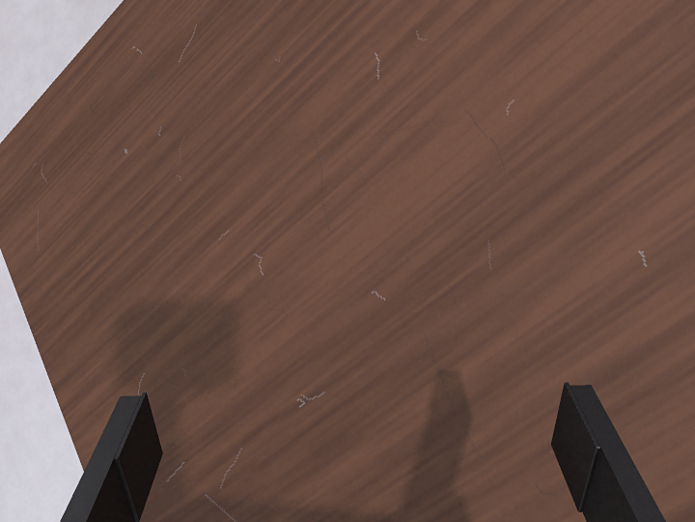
The estimated depth of point (270, 71) from the camera is 246 millimeters.
A straight line from point (270, 71) to point (262, 20) would be 25 millimeters long.
Point (644, 168) lies at roughly 177 millimeters from the camera.
